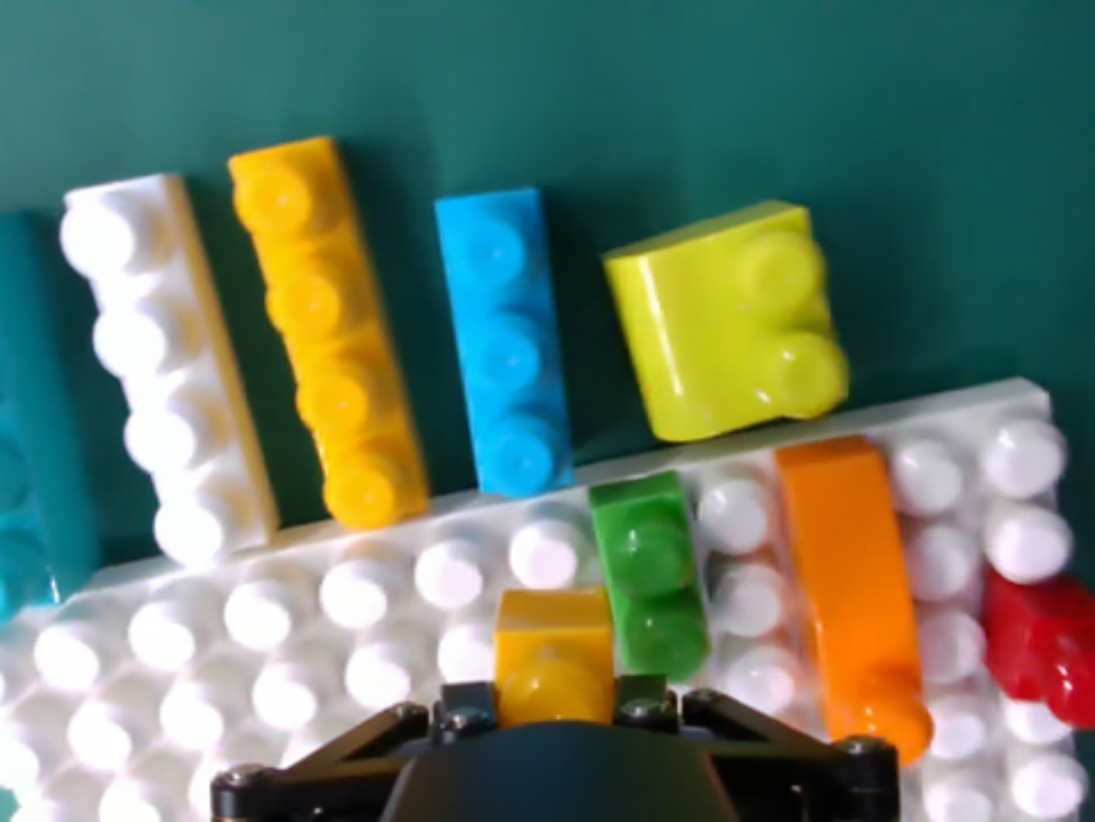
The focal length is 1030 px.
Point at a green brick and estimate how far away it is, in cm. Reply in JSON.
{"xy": [639, 505], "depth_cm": 33.7}
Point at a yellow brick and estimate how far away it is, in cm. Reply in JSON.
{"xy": [290, 190], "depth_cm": 31.3}
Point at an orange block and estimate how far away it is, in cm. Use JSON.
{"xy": [833, 471], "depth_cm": 33.3}
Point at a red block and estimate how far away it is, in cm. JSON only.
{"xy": [1055, 635], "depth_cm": 33.5}
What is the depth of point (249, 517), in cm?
35.8
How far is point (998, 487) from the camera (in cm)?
34.5
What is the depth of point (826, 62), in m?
0.346
